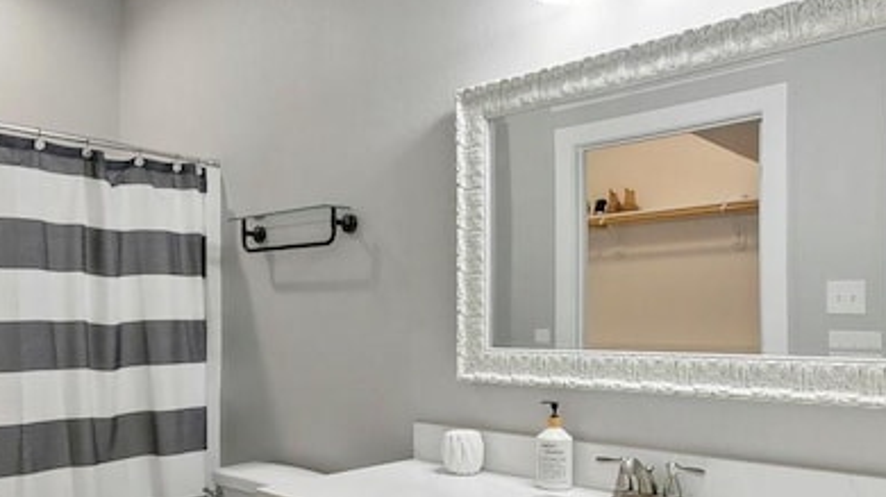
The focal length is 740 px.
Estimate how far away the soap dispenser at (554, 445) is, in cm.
162.4
